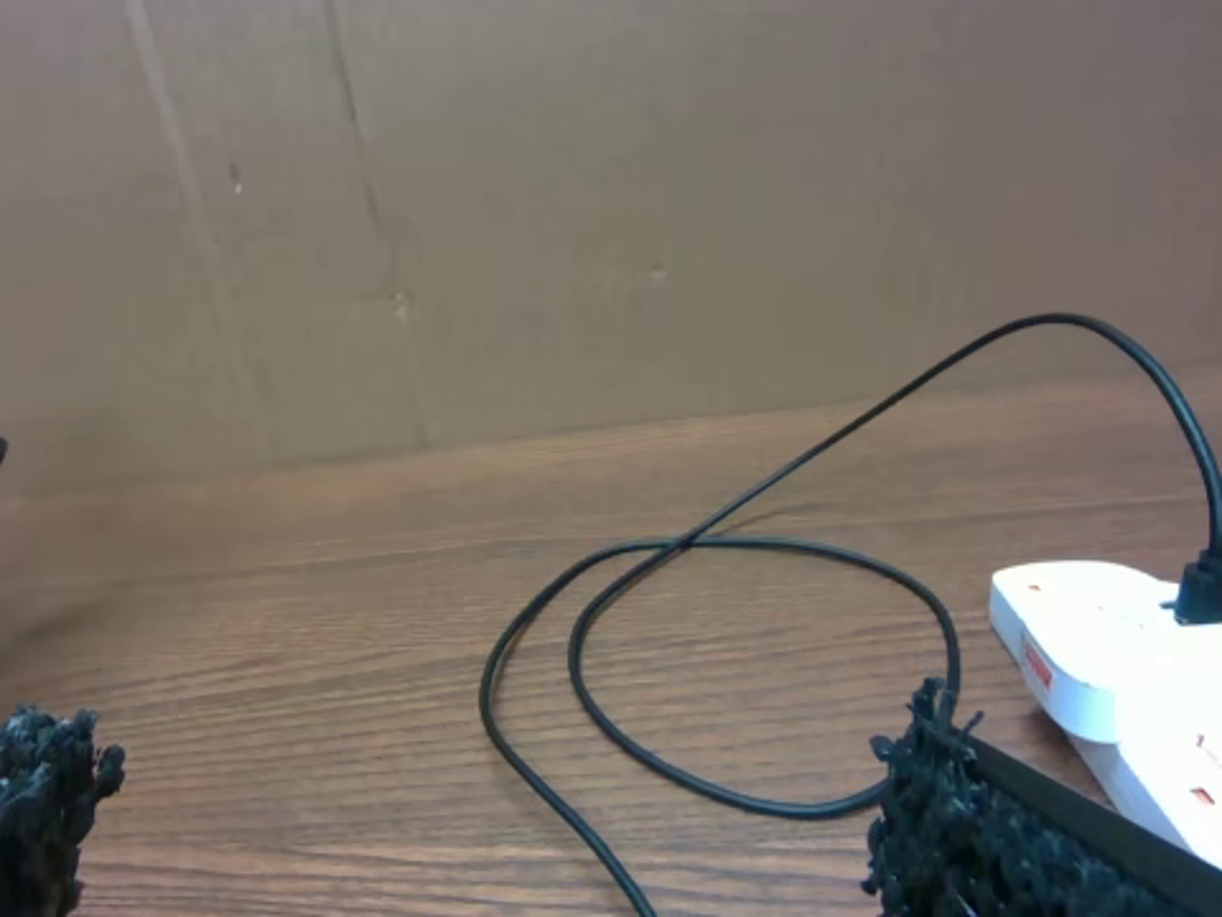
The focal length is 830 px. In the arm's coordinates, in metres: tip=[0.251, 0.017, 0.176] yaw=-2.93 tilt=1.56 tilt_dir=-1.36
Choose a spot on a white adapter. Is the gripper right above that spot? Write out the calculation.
White adapter: at (1162, 691)
Spot straight below the gripper: below the picture
Gap right in the picture ≈ 0.190 m
Gap up in the picture ≈ 0.132 m
Picture right, in the arm's axes = (cos(yaw), sin(yaw)) = (cos(-2.93), sin(-2.93)) = (-0.978, -0.210)
Picture up, in the arm's axes = (-sin(yaw), cos(yaw)) = (0.210, -0.978)
Move = gap right × picture right + gap up × picture up = 0.190 × (-0.978, -0.210) + 0.132 × (0.210, -0.978) = (-0.158, -0.169) m
Target = tip + move = (0.251, 0.017) + (-0.158, -0.169) = (0.093, -0.152) m
Distance to move = √((-0.158)² + (-0.169)²) = 0.231 m
Lined up (within 0.02 m)? 0.231 ≥ 0.02, so no
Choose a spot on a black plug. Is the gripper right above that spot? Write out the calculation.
Black plug: at (1207, 589)
Spot straight below the gripper: below the picture
Gap right in the picture ≈ 0.211 m
Gap up in the picture ≈ 0.148 m
Picture right, in the arm's axes = (cos(yaw), sin(yaw)) = (cos(-2.93), sin(-2.93)) = (-0.978, -0.210)
Picture up, in the arm's axes = (-sin(yaw), cos(yaw)) = (0.210, -0.978)
Move = gap right × picture right + gap up × picture up = 0.211 × (-0.978, -0.210) + 0.148 × (0.210, -0.978) = (-0.175, -0.189) m
Target = tip + move = (0.251, 0.017) + (-0.175, -0.189) = (0.076, -0.172) m
Distance to move = √((-0.175)² + (-0.189)²) = 0.258 m
Lined up (within 0.02 m)? 0.258 ≥ 0.02, so no
